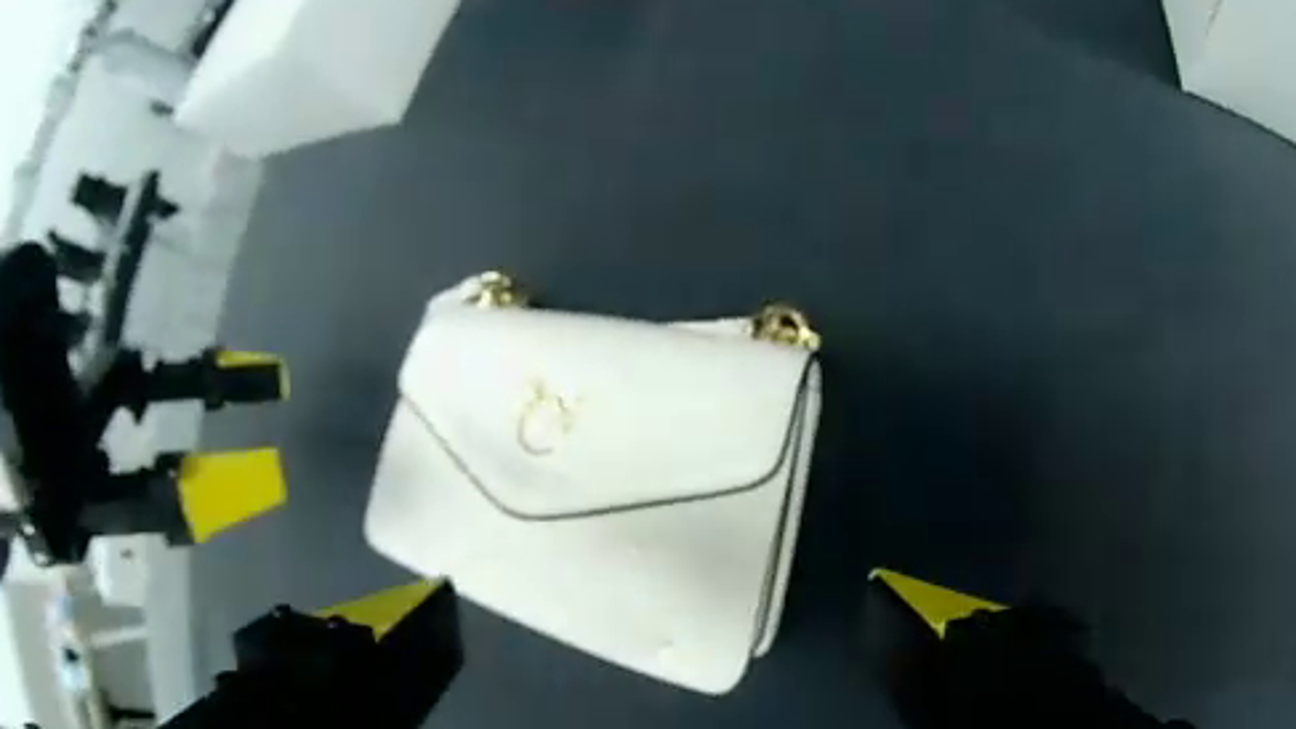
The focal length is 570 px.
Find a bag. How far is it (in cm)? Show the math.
Location: (602, 474)
Opposite edges: (555, 639), (631, 320)
Apparent size = sqrt((631 - 555)^2 + (639 - 320)^2) = 328 px
Physical size ≈ 13.4 cm
Depth = focal length * physical size / apparent size = 570 * 13.4 / 328 = 23.3 cm
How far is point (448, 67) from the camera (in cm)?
41.0
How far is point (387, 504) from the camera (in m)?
0.260
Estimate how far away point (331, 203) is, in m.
0.444
